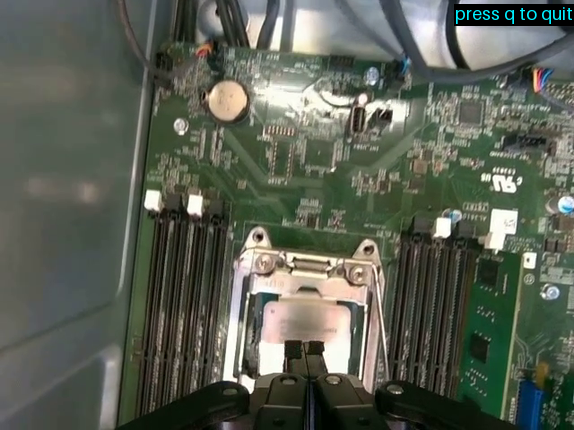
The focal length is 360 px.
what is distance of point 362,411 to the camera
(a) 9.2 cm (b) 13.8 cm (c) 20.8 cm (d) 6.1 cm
a
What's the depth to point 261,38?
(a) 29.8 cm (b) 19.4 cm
b
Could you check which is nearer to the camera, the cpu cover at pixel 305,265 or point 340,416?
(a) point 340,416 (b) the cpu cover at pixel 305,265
a
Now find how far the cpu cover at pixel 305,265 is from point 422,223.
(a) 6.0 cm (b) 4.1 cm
a
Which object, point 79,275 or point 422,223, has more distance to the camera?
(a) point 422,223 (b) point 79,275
a
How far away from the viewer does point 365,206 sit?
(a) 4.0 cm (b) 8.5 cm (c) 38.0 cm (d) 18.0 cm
d
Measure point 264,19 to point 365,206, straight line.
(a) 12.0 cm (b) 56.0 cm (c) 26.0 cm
a
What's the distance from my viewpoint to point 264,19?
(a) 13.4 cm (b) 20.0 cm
b
